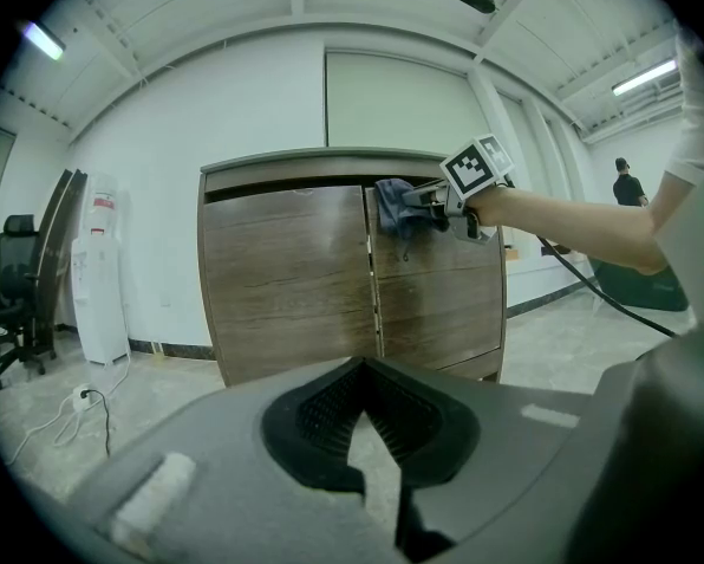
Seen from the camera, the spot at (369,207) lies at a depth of thirty-five centimetres.
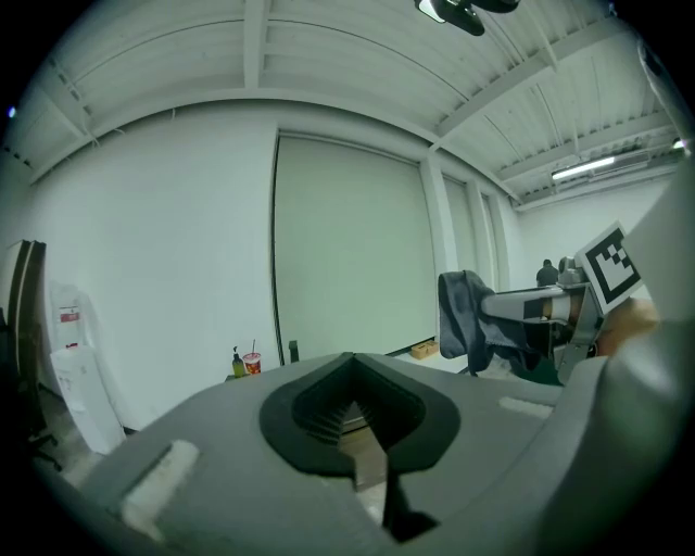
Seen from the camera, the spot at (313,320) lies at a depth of one hundred sixteen centimetres.
